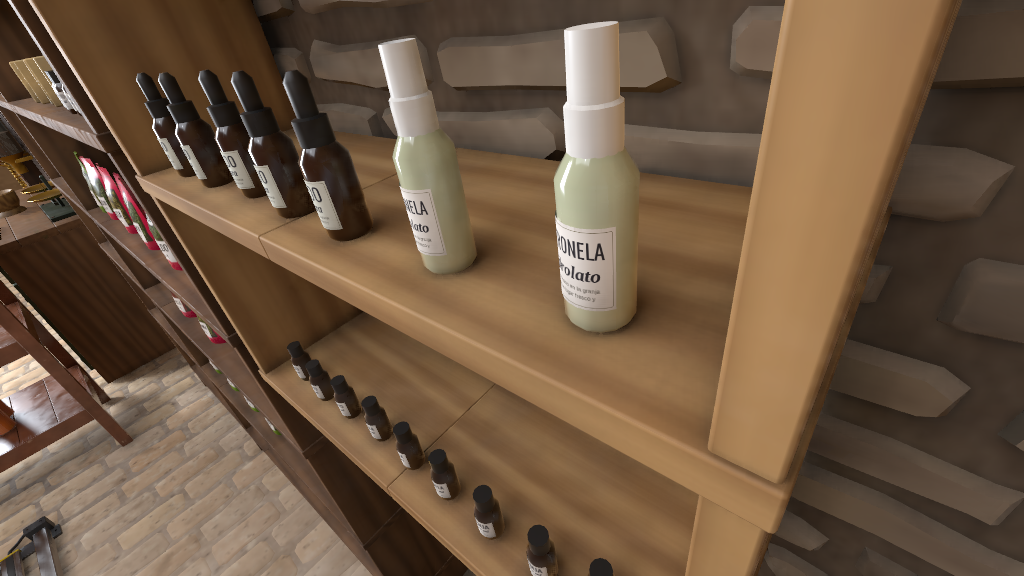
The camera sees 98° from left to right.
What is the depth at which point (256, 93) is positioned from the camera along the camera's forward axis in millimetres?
315

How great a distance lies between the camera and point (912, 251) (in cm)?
26.5

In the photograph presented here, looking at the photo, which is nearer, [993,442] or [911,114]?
[911,114]

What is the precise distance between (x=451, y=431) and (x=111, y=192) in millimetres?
1093

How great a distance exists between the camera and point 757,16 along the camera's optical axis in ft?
0.818

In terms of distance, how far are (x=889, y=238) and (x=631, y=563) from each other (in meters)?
0.344

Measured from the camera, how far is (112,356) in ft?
8.282

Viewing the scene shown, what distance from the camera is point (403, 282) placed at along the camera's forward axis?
0.825 feet

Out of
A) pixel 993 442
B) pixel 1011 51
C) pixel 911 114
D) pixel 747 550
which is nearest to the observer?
pixel 911 114

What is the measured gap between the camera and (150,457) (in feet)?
6.747

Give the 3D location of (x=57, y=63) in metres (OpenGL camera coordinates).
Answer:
(-0.488, 0.241, -0.481)

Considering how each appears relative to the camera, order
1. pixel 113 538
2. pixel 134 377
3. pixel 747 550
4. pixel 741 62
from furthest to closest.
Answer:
pixel 134 377
pixel 113 538
pixel 741 62
pixel 747 550

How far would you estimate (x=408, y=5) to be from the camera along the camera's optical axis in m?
0.420

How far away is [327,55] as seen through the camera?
527mm

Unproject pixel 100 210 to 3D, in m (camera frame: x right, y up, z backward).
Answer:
(-1.220, 0.230, -1.329)

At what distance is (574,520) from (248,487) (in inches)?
74.87

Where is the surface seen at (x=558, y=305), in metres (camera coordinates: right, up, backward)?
(0.022, -0.008, -0.215)

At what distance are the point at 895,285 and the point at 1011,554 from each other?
22.6cm

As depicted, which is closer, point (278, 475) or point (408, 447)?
point (408, 447)

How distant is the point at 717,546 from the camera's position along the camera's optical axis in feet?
0.540

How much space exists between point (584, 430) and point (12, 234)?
3.201 meters

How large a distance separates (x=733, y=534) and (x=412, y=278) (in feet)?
0.619

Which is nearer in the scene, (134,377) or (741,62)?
(741,62)
